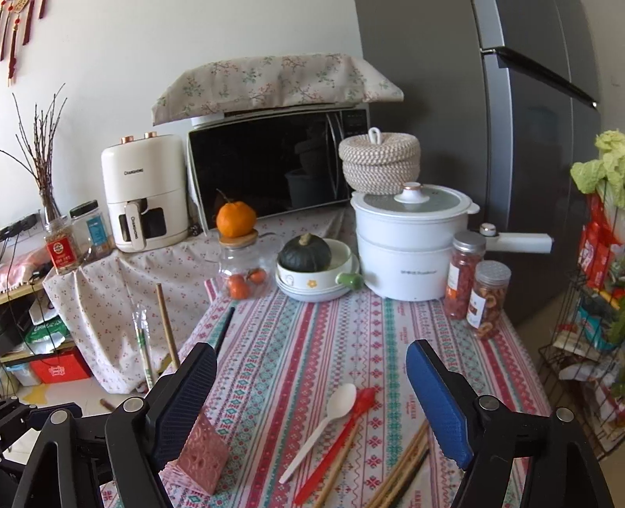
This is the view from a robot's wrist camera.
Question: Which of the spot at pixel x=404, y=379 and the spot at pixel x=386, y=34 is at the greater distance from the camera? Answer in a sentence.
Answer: I'd go with the spot at pixel x=386, y=34.

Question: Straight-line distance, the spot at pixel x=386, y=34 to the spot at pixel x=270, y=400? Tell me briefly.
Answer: Approximately 106.2 cm.

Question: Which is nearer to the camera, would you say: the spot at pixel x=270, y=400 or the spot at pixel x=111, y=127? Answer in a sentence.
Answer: The nearer one is the spot at pixel x=270, y=400.

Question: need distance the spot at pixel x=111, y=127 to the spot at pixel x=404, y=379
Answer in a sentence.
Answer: That's roughly 107.7 cm.

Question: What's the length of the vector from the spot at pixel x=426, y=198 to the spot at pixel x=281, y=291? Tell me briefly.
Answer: Straight line: 35.9 cm.

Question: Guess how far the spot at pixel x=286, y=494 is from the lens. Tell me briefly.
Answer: 24.0 cm from the camera.

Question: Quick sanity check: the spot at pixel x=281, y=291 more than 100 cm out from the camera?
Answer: nope

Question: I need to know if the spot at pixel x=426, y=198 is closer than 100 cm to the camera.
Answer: yep

